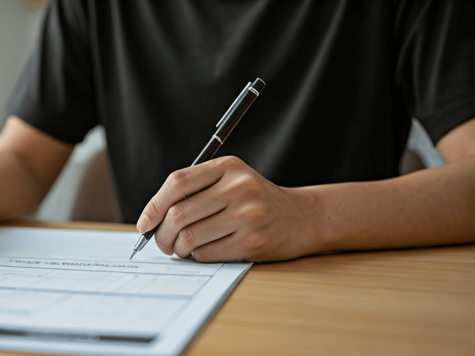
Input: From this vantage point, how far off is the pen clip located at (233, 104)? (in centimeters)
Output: 57.1cm
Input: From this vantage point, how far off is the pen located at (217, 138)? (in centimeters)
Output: 56.3cm
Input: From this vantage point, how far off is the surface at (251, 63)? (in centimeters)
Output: 80.1cm
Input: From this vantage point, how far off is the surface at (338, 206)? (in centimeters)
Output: 57.9cm
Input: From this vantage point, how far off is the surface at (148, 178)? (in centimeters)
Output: 85.2cm
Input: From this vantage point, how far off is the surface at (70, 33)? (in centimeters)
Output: 85.7cm
